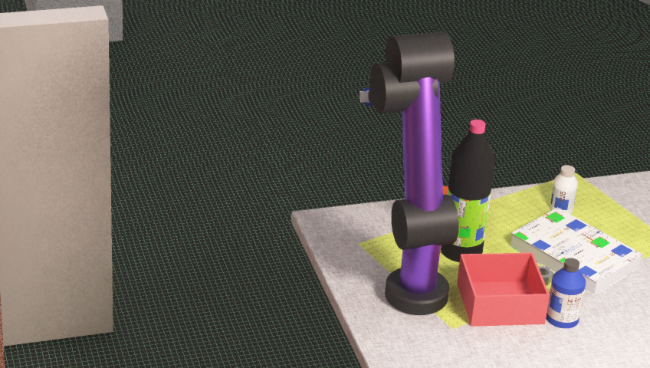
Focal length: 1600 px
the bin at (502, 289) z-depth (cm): 326
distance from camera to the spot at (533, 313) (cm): 315
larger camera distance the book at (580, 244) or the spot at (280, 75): spot at (280, 75)
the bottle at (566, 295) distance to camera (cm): 312
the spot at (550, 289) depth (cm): 315
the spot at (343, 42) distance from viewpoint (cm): 576
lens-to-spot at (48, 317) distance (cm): 418
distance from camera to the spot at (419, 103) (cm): 303
